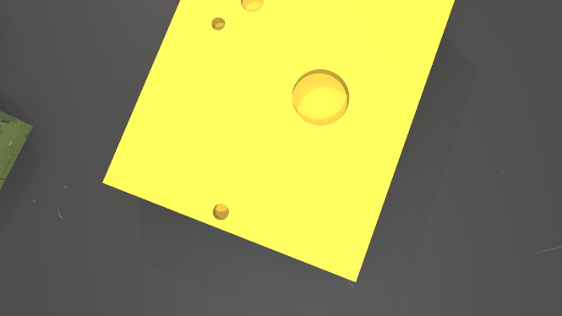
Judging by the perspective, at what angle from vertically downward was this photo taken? 3 degrees
